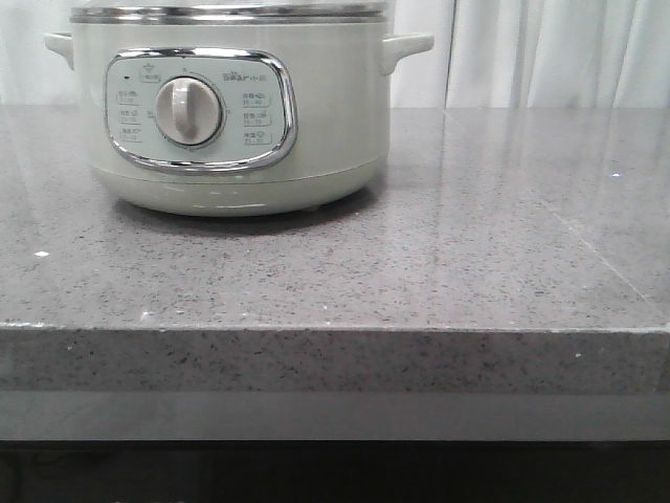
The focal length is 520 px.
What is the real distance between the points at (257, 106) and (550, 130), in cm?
67.2
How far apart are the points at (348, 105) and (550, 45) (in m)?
0.587
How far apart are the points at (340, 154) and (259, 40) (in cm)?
9.0
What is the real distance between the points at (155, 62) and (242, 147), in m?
0.070
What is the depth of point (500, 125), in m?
0.851
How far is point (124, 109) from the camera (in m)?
0.320
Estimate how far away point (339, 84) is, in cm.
33.9
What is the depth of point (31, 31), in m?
0.796
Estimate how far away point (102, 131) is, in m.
0.349
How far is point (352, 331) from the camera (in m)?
0.251
